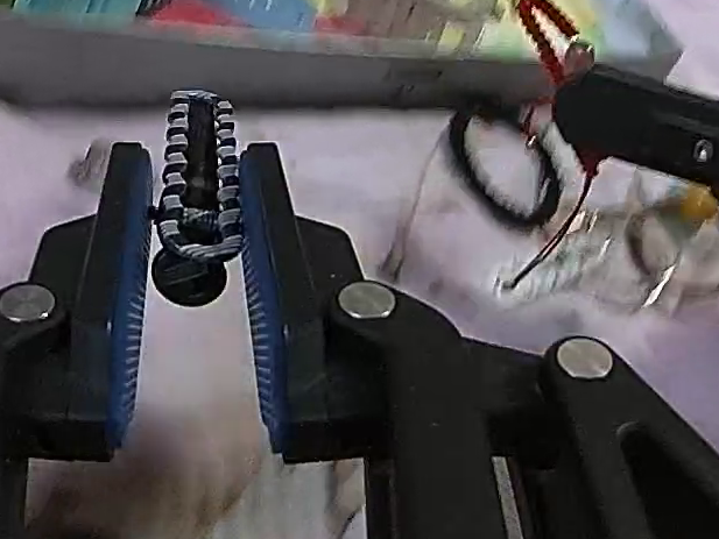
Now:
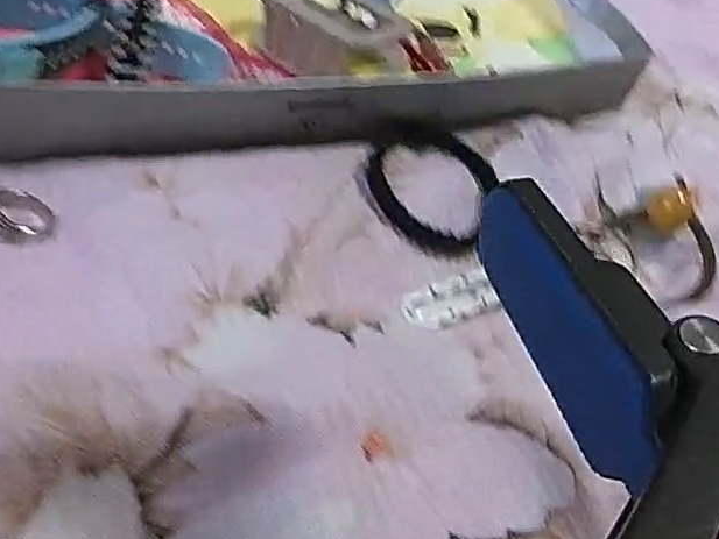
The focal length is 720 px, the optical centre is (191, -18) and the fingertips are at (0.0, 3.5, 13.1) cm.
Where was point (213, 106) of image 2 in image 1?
[322, 66]
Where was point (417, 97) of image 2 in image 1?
[490, 73]
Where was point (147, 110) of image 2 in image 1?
[256, 65]
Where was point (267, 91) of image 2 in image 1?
[375, 56]
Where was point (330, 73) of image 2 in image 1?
[412, 41]
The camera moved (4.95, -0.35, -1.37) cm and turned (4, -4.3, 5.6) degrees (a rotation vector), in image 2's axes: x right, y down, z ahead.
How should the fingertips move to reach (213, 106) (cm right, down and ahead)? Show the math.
In image 1: (322, 66)
Lens distortion: small
Corrected for the turn = (322, 66) rotated by (-4, 4.3, -5.6) degrees = (391, 103)
Shift in x = 391 - 213 = 178 px
Pixels from centre = 391 - 191 = 200 px
Depth = (focal length * move right - pixels from centre * move ahead) / shift = (720 * 4.95 - 200 * (-1.37)) / 178 = (3564 - (-274)) / 178 = 3838 / 178 = 21.6 cm
Right of the camera = (x - centre x) * depth / focal length = (213 - 191) * 21.6 / 720 = 0.7 cm
Down from the camera = (y - centre y) * depth / focal length = (106 - (-18)) * 21.6 / 720 = 3.7 cm
Offset = (right, down, depth) - fingertips = (0.7, 3.7, 21.6) - (0.0, 3.5, 13.1) = (0.7, 0.2, 8.5) cm
Would closing now pinch that exact spot? no
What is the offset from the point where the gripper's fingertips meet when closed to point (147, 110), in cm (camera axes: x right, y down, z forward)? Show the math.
In image 1: (256, 65)
Lens distortion: small
Corrected for the turn = (256, 65) rotated by (-4, 4.3, -5.6) degrees = (322, 108)
Shift in x = 322 - 147 = 175 px
Pixels from centre = 322 - 191 = 131 px
Depth = (focal length * move right - pixels from centre * move ahead) / shift = (720 * 4.95 - 131 * (-1.37)) / 175 = (3564 - (-179.47)) / 175 = 3743.47 / 175 = 21.4 cm
Right of the camera = (x - centre x) * depth / focal length = (147 - 191) * 21.4 / 720 = -1.3 cm
Down from the camera = (y - centre y) * depth / focal length = (110 - (-18)) * 21.4 / 720 = 3.8 cm
Offset = (right, down, depth) - fingertips = (-1.3, 3.8, 21.4) - (0.0, 3.5, 13.1) = (-1.3, 0.3, 8.3) cm
Would closing now pinch that exact spot? no
